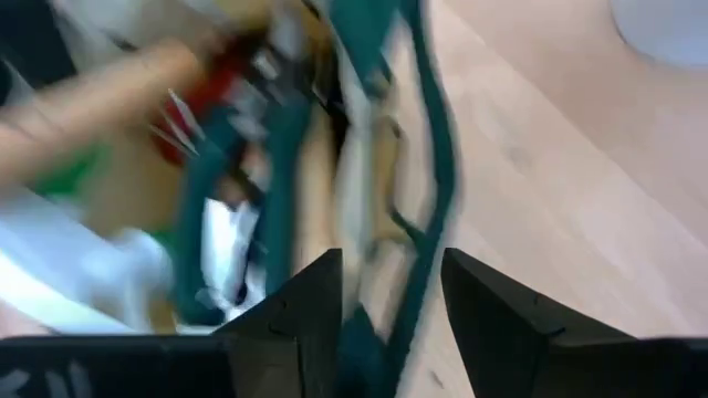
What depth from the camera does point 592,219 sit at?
0.23 m

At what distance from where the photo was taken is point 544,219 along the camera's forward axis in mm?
234

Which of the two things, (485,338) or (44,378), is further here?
(485,338)

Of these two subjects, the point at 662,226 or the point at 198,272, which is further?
the point at 662,226

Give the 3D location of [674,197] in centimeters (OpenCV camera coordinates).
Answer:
(20.0, -0.2, 22.1)

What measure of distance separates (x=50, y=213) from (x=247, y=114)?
8.0cm

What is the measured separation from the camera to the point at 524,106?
0.810ft

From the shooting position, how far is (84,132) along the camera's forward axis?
0.13 metres

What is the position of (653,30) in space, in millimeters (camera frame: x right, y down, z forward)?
(180, -103, 214)

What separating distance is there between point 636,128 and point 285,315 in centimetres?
26.7

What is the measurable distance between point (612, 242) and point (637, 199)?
0.106ft

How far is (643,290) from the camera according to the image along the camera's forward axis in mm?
217

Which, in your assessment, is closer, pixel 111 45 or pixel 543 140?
pixel 111 45

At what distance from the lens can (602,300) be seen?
220 millimetres

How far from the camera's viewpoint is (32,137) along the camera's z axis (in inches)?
4.56

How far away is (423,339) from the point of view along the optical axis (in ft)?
0.78

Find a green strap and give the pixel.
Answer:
[436,230]

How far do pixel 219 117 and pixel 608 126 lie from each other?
9.50 inches
